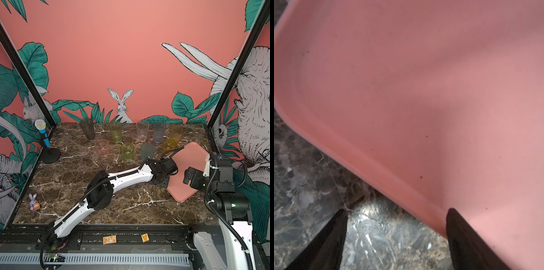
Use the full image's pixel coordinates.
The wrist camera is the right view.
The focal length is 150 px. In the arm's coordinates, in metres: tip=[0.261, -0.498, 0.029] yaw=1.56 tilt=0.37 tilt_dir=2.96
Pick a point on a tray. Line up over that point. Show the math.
Tray: at (440, 94)
Spot straight below the gripper: (392, 208)
Offset right in the image ≈ 0.031 m
Offset up in the image ≈ 0.072 m
Image right, in the arm's axes = (cos(yaw), sin(yaw)) = (cos(1.56), sin(1.56)) = (0.011, 1.000)
Image up, in the arm's axes = (-sin(yaw), cos(yaw)) = (-1.000, 0.011)
Move = offset right × image right + offset up × image up = 0.031 × (0.011, 1.000) + 0.072 × (-1.000, 0.011) = (-0.072, 0.032) m
Target = tip + move = (0.261, -0.498) + (-0.072, 0.032) = (0.189, -0.466) m
Length of the move = √((-0.072)² + 0.032²) = 0.079 m
Lined up before the move (within 0.02 m)? 0.079 ≥ 0.02, so no
